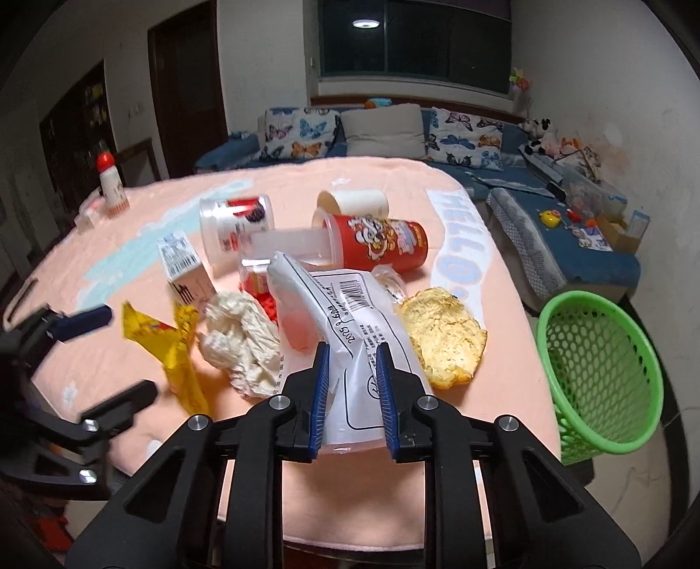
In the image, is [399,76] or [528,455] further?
[399,76]

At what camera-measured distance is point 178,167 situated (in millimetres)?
2243

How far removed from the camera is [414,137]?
174.8 cm

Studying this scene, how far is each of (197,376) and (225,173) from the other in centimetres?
61.7

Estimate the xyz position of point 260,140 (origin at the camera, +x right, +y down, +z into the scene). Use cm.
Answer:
(-75.8, -114.3, 186.8)

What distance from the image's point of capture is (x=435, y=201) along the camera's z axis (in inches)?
18.32

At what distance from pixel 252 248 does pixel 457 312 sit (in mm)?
203

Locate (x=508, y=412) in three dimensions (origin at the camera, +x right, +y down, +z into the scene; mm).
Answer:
(128, 108, 177)

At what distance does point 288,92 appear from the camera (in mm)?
1766

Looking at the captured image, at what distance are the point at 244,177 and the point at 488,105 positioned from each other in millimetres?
2736

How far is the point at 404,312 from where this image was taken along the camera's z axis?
0.223 metres

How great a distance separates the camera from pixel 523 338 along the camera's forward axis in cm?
23.3

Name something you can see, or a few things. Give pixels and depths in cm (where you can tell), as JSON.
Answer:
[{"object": "tissue", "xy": [241, 342], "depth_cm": 19.3}, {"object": "flat yellow crumbly pastry", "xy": [444, 337], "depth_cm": 22.9}, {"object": "plastic bag", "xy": [350, 315]}, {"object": "green perforated plastic waste basket", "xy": [604, 368]}]

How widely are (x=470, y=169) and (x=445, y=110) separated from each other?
1.791ft

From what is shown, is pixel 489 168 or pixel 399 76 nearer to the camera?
pixel 489 168

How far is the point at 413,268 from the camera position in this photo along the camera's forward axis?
0.959 feet

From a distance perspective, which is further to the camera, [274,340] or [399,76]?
[399,76]

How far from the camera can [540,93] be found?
150.7 cm
